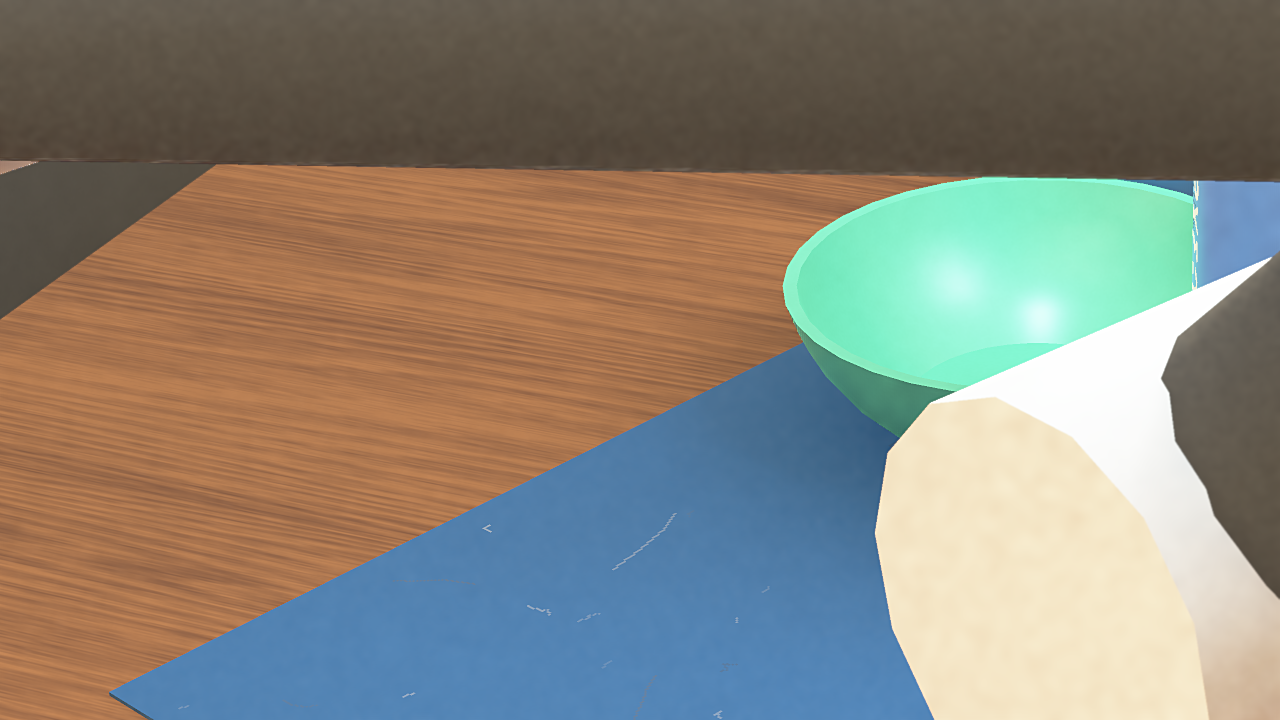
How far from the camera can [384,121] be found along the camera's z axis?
46.3cm

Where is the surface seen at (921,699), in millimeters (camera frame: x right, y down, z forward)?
(53, 64, 654)

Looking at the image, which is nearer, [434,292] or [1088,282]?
[1088,282]

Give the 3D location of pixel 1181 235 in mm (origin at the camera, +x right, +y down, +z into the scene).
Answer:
(120, -28, 765)

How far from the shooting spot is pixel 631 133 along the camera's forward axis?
43.5 cm

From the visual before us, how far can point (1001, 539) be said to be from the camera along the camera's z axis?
0.44m

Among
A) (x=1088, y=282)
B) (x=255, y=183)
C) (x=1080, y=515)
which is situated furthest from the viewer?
(x=255, y=183)

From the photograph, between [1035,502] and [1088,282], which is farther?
[1088,282]

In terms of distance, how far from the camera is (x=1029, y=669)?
0.44 m

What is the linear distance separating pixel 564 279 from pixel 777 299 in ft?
0.18

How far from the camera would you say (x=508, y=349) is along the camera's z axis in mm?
797

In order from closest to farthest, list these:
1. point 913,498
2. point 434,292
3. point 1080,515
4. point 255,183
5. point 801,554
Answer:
point 1080,515 → point 913,498 → point 801,554 → point 434,292 → point 255,183

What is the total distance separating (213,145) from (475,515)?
0.24 m

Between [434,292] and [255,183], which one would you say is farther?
[255,183]

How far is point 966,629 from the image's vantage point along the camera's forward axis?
452mm

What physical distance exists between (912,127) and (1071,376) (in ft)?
0.16

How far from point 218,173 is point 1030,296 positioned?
234 millimetres

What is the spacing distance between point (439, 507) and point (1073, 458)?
327 mm

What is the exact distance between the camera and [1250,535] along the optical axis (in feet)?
1.36

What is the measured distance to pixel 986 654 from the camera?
450 mm

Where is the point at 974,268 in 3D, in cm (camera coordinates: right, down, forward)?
(7.6, -2.1, 77.9)

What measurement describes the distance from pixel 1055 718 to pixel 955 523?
2.8cm

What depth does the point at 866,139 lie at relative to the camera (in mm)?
410
